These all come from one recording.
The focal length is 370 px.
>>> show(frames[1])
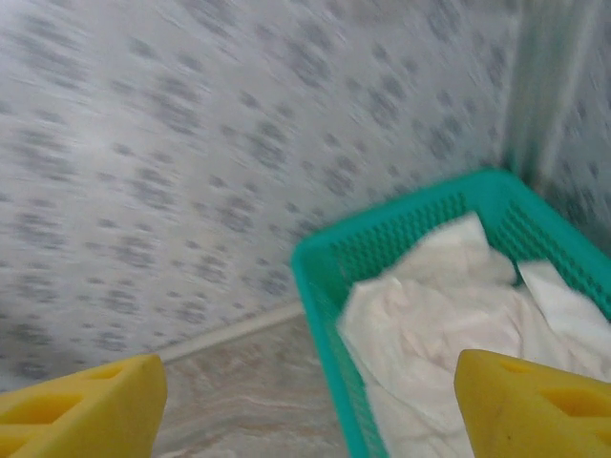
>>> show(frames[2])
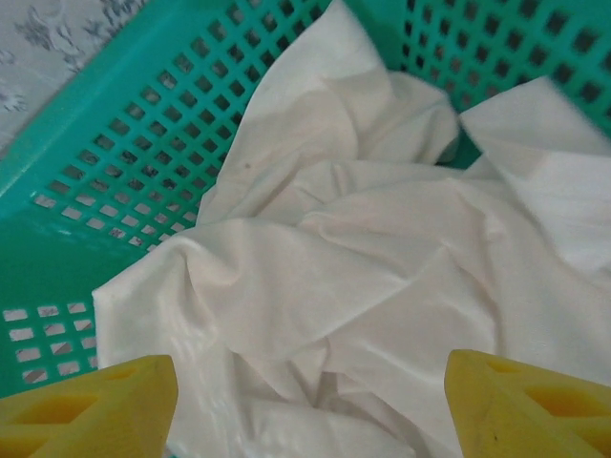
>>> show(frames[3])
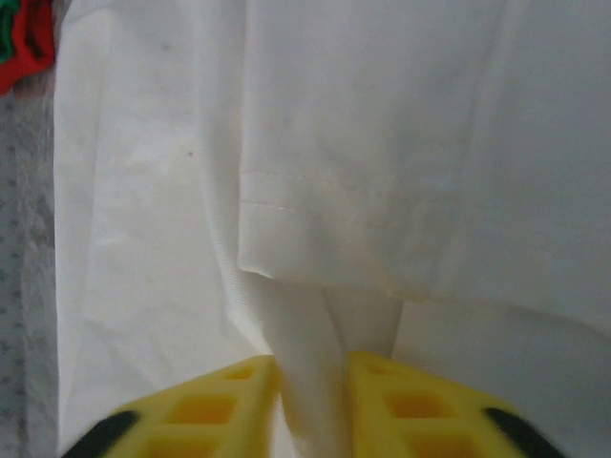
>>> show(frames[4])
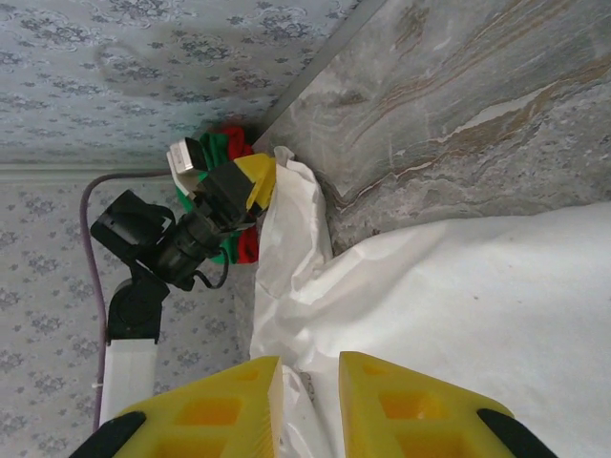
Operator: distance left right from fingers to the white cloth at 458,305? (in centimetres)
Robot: Right by 8.7 centimetres.
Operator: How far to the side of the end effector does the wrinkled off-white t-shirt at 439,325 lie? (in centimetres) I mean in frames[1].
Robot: Right by 12.9 centimetres.
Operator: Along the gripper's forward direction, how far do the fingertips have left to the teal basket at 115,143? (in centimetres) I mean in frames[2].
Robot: Approximately 10.6 centimetres.
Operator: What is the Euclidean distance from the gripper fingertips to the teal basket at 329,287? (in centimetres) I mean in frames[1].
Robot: Approximately 33.7 centimetres.
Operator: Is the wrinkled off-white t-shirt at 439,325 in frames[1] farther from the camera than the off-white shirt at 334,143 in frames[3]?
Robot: Yes.
